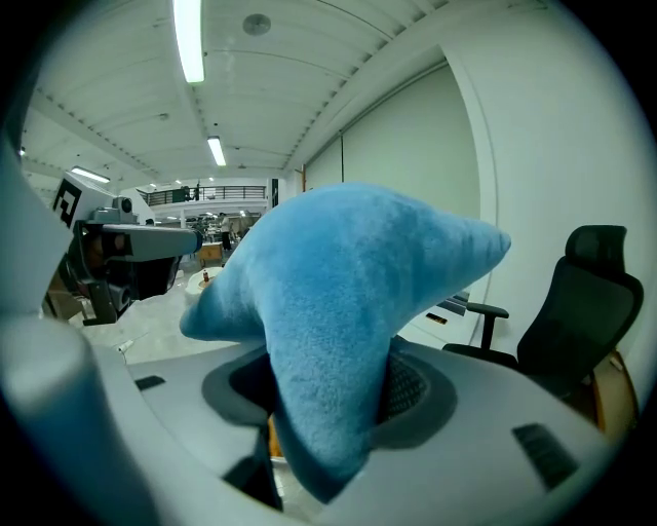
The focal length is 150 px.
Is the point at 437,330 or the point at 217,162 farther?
the point at 217,162

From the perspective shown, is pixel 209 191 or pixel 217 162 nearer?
pixel 217 162

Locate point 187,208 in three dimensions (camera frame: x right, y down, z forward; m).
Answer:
(-6.694, -2.630, 5.817)

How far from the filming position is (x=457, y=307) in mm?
1004

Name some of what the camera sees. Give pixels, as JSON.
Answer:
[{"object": "star", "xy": [323, 402]}]

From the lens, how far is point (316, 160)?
2781 mm

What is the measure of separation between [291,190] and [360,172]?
265.7cm

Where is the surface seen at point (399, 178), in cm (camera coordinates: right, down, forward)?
(68.9, -78.1, 126.0)

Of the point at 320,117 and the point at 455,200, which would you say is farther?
the point at 320,117

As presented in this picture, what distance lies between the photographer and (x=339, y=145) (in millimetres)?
2043

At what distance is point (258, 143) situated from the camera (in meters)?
2.533

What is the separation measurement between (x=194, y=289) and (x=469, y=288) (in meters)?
2.992

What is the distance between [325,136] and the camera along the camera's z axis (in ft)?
6.845

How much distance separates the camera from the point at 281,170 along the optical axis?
13.372ft

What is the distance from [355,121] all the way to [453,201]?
5.496ft

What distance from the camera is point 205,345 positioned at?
3.698ft

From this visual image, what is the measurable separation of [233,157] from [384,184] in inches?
137.87

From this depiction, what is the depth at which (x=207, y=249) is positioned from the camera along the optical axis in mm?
3437
